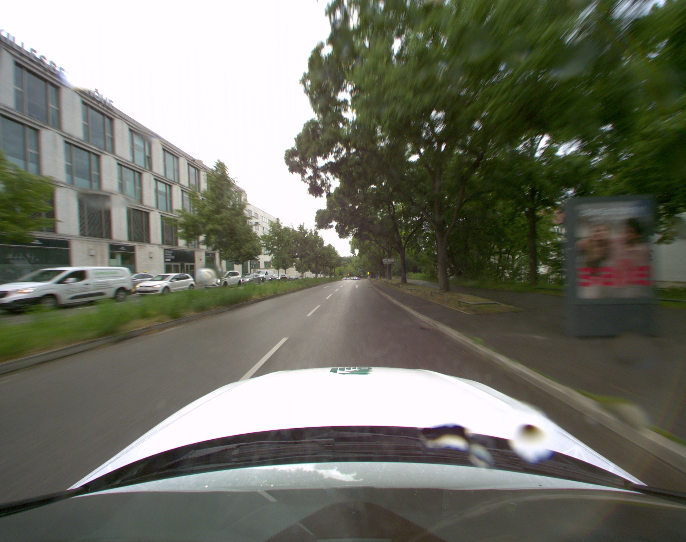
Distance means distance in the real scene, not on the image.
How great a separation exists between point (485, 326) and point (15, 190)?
19408 mm

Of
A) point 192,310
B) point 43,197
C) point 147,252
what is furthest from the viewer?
point 147,252

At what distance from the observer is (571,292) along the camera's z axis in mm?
4734

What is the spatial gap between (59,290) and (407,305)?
47.2ft

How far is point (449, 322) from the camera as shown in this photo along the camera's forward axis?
265 inches

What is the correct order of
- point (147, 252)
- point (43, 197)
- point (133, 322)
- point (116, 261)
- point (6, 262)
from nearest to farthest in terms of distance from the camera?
1. point (133, 322)
2. point (43, 197)
3. point (6, 262)
4. point (116, 261)
5. point (147, 252)

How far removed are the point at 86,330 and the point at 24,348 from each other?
100 cm

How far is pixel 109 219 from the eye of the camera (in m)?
23.6

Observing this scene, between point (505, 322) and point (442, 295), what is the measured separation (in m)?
5.11

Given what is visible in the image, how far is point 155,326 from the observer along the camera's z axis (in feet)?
23.2

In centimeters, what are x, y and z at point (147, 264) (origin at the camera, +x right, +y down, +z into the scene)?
(-2114, -52, 2705)

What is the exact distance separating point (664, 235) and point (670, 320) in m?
16.2

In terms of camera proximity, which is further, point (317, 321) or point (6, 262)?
point (6, 262)

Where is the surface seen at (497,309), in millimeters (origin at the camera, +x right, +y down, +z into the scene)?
(4552, 1192, 7782)

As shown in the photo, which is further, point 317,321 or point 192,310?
point 192,310

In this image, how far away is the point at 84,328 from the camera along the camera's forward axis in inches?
232

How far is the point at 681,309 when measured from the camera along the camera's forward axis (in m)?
6.47

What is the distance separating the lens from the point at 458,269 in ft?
93.5

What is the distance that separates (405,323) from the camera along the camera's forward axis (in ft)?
24.3

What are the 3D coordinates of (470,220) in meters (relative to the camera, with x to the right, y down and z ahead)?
(10.01, -3.93, 20.90)

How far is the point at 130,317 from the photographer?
20.6ft

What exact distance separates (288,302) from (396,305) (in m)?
5.45

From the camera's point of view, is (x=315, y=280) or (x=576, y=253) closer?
(x=576, y=253)
